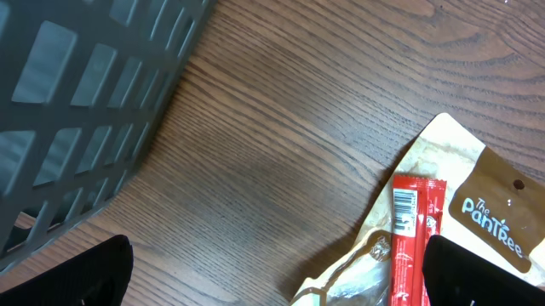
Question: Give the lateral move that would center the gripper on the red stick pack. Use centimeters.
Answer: right by 10.3 centimetres

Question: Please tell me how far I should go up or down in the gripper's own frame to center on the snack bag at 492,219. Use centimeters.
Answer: down by 5.7 centimetres

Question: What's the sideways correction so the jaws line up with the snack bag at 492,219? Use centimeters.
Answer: right by 15.8 centimetres

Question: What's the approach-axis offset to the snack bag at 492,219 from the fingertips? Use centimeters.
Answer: approx. 8.5 centimetres

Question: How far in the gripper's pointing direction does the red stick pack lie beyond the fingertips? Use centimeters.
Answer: approx. 9.1 centimetres

